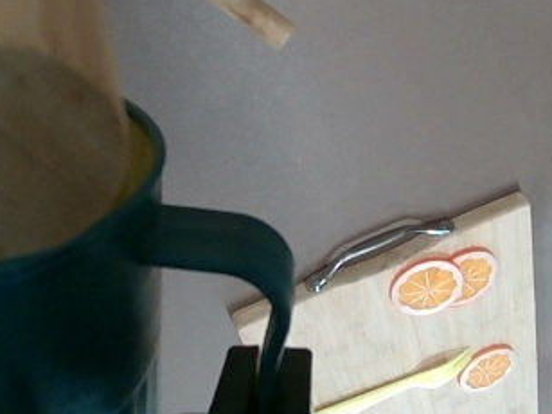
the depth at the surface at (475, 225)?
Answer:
About 517 millimeters
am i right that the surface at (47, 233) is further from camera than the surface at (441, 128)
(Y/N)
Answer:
N
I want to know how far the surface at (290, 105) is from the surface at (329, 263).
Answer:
About 140 millimeters
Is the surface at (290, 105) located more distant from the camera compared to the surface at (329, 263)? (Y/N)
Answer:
N
